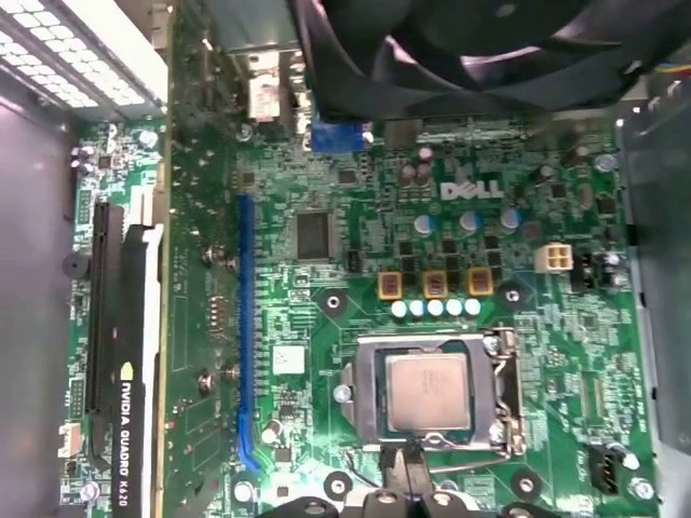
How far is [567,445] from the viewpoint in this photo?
0.173 m

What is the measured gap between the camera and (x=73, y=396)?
177mm

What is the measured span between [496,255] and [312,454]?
0.372ft

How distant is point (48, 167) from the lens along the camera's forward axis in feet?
0.596

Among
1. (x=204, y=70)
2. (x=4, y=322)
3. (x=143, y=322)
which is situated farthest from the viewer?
(x=4, y=322)

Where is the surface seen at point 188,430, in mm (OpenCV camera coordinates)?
(-44, 47, 120)

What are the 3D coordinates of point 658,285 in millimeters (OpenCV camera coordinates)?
(128, 9, 174)

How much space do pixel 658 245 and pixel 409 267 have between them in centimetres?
10.2

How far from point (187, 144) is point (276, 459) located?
12.6cm

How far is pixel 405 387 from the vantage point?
0.173m

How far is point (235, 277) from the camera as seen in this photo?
0.165m

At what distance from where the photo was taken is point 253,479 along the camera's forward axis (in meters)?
0.175

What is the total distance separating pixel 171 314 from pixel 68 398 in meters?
0.105

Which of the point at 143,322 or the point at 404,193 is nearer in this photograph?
the point at 143,322

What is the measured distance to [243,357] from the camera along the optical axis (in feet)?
0.555

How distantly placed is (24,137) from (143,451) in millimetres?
144

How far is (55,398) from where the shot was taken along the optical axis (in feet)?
0.574

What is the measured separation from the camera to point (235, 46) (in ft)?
0.492

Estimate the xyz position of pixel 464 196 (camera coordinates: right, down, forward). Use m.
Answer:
(0.051, -0.029, 0.185)

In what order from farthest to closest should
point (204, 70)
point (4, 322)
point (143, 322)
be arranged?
point (4, 322), point (204, 70), point (143, 322)

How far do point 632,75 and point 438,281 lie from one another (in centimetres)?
9.3

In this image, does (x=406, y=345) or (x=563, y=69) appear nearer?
(x=563, y=69)

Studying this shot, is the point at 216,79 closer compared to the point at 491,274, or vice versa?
the point at 216,79
